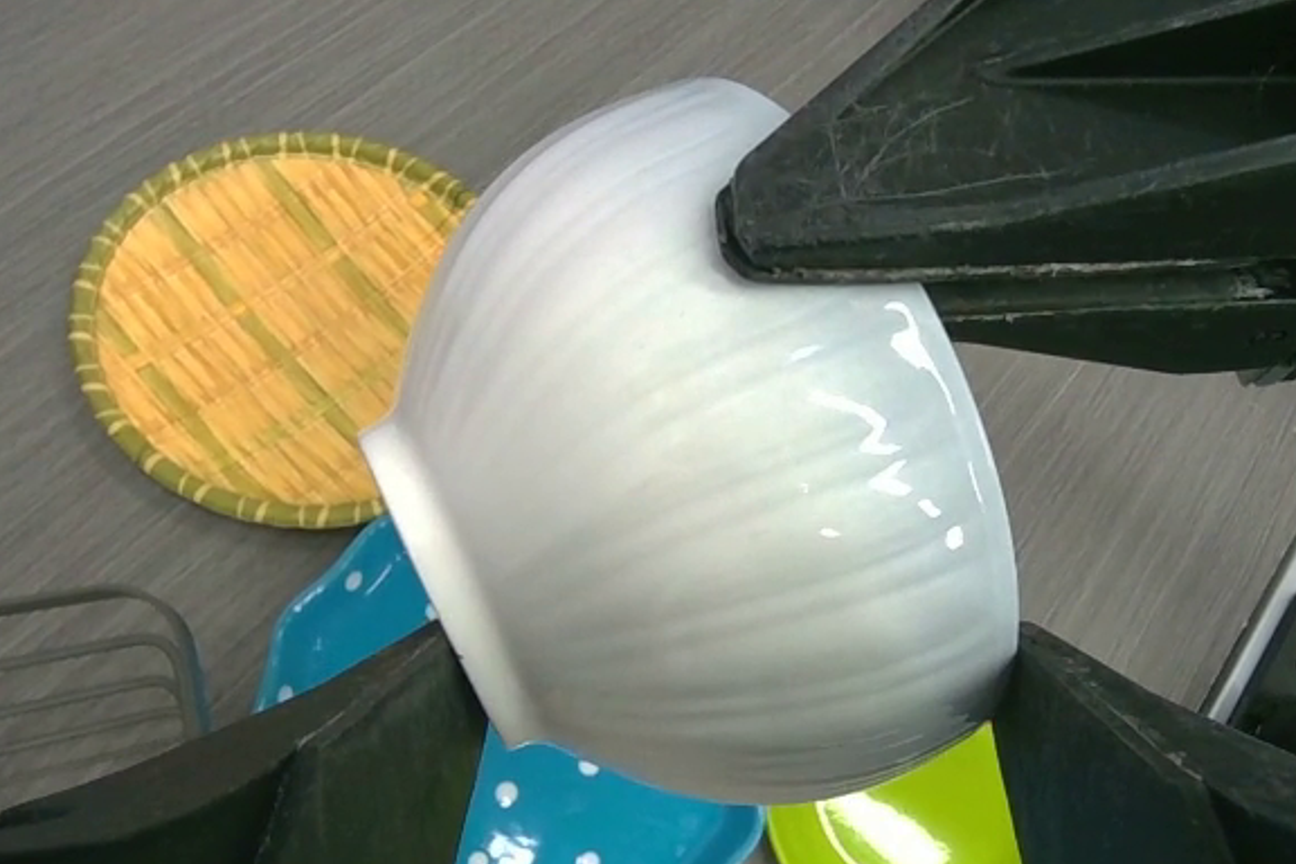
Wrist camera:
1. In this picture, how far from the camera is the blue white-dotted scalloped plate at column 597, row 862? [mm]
377mm
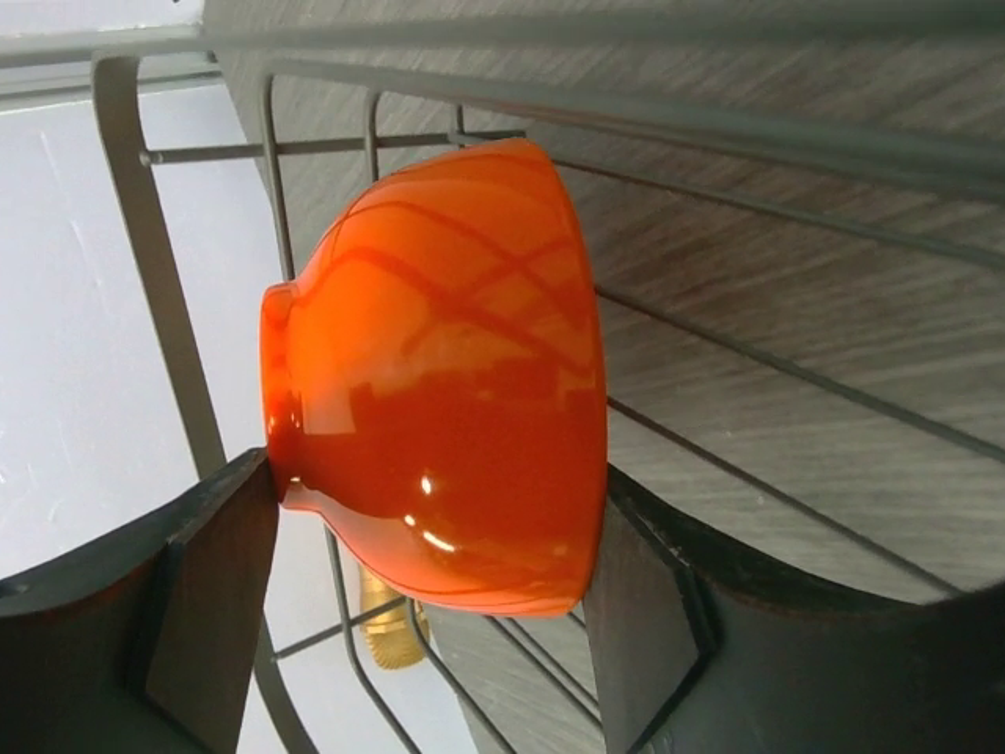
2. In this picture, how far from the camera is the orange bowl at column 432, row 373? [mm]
110mm
